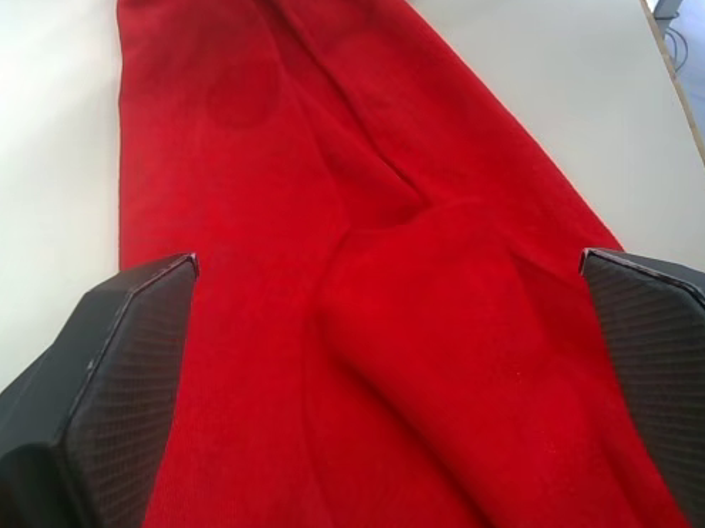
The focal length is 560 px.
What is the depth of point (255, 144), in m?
0.25
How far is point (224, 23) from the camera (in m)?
0.30
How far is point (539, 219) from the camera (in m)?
0.22
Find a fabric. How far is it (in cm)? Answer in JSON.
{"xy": [399, 399], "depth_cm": 16.8}
